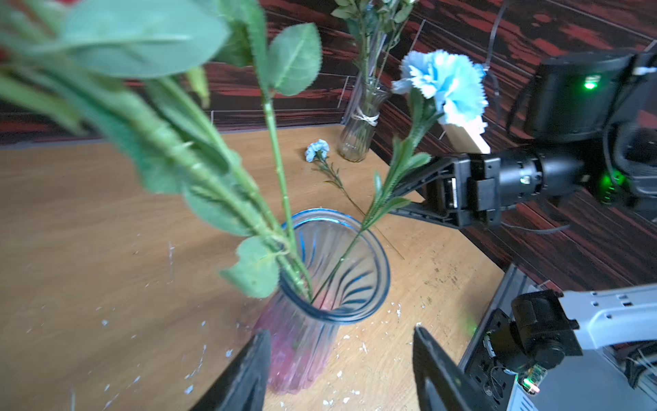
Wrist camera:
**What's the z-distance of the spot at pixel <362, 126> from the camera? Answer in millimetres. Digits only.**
692

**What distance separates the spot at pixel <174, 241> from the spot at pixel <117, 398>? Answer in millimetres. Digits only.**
192

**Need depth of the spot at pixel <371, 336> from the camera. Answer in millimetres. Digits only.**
380

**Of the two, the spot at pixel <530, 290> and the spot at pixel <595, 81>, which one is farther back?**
spot at pixel <530, 290>

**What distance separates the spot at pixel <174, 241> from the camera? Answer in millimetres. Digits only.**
374

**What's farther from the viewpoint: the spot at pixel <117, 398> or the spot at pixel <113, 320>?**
spot at pixel <113, 320>

